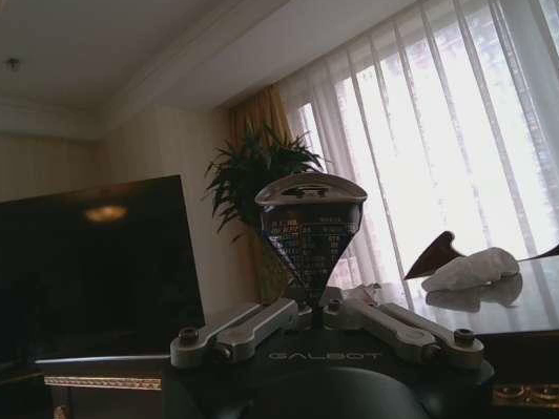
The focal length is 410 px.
The distance between the lens and the surface at x=13, y=187 is 9.6 ft.
In camera coordinates, the surface at x=420, y=26 has a depth of 8.3 ft.
Seen from the camera, the surface at x=250, y=119 lies at a depth of 10.7 ft.
The distance of the surface at x=13, y=187 from the surface at x=250, y=119 is about 5.8 ft.
The camera depth at the surface at x=66, y=306 is 8.0 ft.
The 3D distance between the surface at x=47, y=118 and the surface at x=66, y=306 comes to 4.9 ft.
